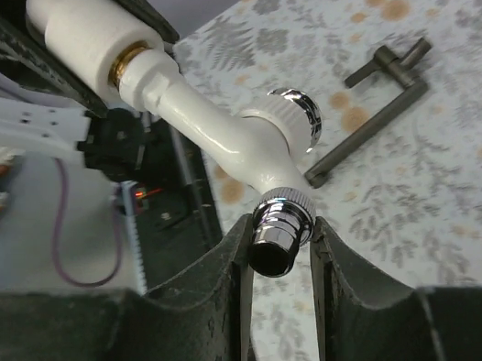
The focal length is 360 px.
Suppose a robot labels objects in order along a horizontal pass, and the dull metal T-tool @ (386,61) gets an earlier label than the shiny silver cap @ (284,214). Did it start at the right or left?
right
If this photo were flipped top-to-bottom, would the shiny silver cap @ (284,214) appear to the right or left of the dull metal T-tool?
left
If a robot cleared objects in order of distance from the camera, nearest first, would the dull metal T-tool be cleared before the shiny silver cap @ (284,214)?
no
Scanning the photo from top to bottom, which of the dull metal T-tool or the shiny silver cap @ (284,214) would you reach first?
the dull metal T-tool
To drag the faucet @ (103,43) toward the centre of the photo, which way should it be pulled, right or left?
right
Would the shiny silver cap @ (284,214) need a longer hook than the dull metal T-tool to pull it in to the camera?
no
